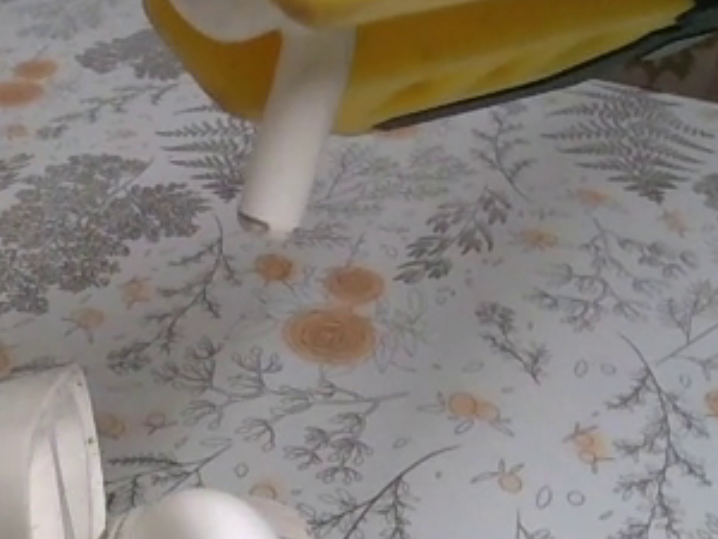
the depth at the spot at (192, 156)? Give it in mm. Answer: 530 millimeters
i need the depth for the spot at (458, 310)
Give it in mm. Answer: 430 millimeters
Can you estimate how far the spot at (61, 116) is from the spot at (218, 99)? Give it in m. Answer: 0.507 meters
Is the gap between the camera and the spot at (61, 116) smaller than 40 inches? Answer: yes
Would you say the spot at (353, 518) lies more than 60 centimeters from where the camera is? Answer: no
